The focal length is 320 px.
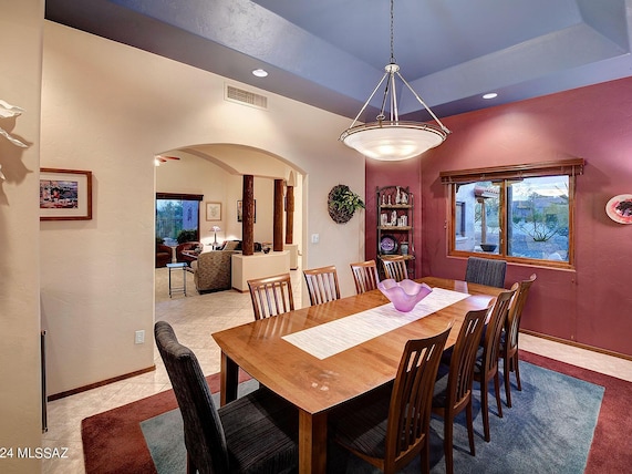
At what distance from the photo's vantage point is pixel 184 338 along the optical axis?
384 cm

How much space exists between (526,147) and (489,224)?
3.50ft

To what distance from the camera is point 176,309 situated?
197 inches

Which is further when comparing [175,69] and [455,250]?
[455,250]

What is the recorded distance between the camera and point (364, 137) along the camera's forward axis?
2392 mm

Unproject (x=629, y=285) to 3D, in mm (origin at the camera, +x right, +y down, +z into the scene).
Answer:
(3227, 497, 3171)

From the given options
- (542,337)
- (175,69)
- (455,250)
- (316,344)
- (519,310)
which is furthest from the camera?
(455,250)

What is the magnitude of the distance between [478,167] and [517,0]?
1988mm

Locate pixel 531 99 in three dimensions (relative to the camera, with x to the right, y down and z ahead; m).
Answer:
(2.59, -1.65, 3.74)

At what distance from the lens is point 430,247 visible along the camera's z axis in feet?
15.9

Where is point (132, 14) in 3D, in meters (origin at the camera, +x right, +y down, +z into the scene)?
(-1.34, -1.62, 2.39)

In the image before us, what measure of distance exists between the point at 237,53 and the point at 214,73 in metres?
0.53

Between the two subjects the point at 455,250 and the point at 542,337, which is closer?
the point at 542,337

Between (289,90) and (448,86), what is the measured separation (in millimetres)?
1980

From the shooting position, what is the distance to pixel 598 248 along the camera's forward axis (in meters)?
3.36

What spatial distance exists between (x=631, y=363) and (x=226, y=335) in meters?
3.97

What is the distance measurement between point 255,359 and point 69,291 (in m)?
1.95

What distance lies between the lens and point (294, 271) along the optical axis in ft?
28.8

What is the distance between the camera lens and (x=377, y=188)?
5037mm

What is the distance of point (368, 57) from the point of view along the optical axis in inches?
145

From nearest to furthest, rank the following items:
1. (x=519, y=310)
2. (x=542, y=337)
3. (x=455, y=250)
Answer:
(x=519, y=310)
(x=542, y=337)
(x=455, y=250)

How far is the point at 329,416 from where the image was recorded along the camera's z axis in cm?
161

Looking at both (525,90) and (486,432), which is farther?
(525,90)
